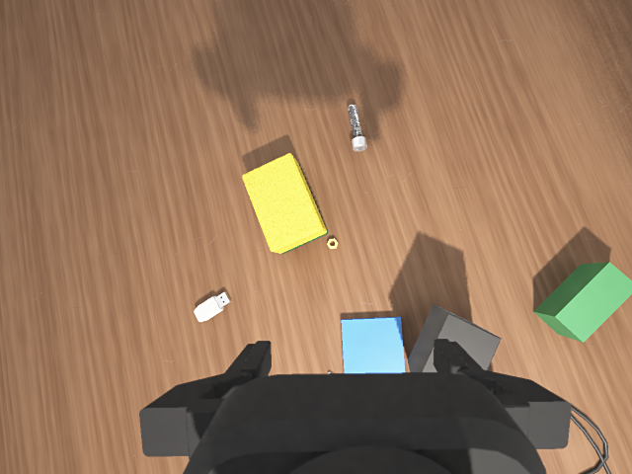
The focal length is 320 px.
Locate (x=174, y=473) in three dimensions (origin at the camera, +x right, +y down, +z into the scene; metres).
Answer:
(-0.141, 0.239, 0.342)

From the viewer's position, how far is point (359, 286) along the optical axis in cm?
32.2

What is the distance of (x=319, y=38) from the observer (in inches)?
14.47

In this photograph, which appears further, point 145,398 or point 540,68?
point 145,398

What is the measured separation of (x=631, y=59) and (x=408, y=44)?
220mm

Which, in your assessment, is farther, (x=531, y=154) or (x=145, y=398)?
(x=145, y=398)

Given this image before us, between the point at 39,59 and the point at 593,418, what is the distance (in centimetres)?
74.0

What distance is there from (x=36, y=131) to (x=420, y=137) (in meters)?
0.470

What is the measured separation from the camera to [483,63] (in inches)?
12.62

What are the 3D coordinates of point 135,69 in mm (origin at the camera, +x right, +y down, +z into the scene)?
(-217, -205, 418)

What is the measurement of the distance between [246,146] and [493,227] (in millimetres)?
277

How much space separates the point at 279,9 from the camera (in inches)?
15.12

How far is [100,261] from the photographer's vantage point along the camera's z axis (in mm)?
394

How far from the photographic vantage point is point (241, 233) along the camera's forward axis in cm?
35.9

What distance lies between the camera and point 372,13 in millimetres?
356

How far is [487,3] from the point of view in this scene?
1.075 feet
